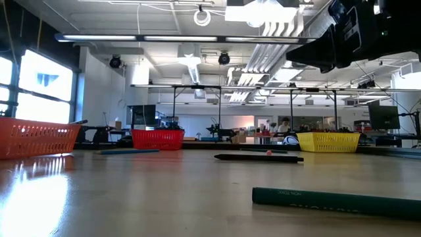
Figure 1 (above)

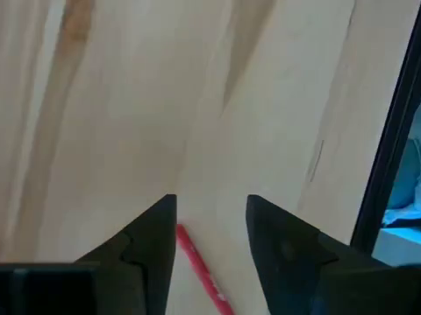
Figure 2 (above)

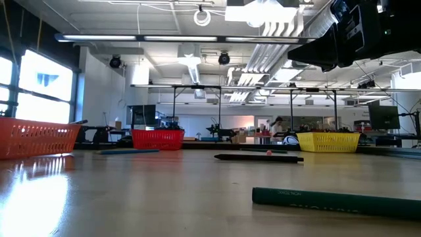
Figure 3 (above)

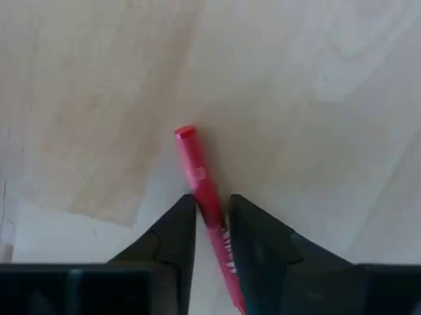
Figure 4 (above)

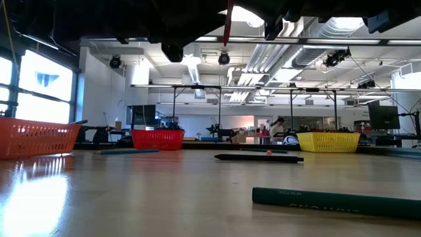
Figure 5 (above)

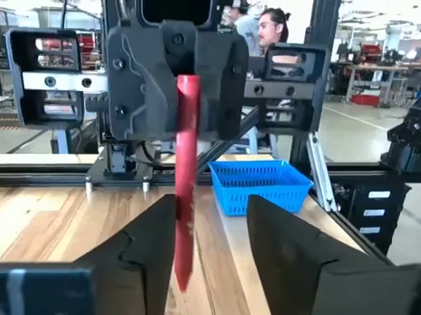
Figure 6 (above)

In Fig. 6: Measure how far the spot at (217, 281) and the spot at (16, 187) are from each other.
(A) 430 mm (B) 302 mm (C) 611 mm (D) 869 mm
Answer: (A)
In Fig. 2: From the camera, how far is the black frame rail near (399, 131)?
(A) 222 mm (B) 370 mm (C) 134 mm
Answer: (A)
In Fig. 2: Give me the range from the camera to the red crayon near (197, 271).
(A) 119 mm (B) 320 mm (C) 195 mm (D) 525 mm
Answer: (C)
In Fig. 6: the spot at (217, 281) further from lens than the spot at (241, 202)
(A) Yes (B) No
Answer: (B)
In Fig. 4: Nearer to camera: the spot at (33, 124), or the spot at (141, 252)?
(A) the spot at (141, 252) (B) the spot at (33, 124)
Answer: (A)
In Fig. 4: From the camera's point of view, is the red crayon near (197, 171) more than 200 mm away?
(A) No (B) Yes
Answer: (A)
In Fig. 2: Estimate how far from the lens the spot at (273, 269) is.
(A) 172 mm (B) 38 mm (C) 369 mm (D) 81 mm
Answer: (D)
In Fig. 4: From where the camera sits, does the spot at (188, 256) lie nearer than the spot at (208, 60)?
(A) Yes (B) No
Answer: (A)
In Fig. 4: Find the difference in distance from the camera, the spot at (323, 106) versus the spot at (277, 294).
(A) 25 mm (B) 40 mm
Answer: (B)
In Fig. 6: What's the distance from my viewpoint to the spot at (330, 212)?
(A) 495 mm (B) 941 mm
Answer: (A)
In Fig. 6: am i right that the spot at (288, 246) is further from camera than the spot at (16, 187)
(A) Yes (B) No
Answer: (B)
